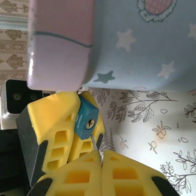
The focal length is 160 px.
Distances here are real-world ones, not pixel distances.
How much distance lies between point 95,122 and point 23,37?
78.0cm

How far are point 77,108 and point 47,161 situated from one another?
4.3cm

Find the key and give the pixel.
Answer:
(94,141)

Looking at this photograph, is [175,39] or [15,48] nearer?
[175,39]

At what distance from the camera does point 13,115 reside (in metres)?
0.167

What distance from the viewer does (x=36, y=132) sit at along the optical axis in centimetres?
10.4

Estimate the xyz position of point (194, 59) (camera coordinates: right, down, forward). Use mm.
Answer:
(42, -17, 68)

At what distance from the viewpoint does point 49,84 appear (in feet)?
0.205

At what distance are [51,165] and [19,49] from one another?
745mm

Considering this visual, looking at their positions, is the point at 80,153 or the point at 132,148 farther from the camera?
the point at 132,148

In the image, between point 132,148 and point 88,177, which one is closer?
point 88,177

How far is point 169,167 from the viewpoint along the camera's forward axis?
112 mm

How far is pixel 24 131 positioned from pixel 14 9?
0.739 metres

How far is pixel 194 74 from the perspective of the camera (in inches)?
2.89

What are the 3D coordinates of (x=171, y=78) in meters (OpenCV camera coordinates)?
(0.034, -0.009, 0.072)

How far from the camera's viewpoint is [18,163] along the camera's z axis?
135 mm

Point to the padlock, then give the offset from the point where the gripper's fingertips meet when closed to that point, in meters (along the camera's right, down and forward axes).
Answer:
(86,120), offset (-0.010, -0.021, 0.013)

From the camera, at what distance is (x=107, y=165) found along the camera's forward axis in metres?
0.073

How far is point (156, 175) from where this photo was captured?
6.3 cm
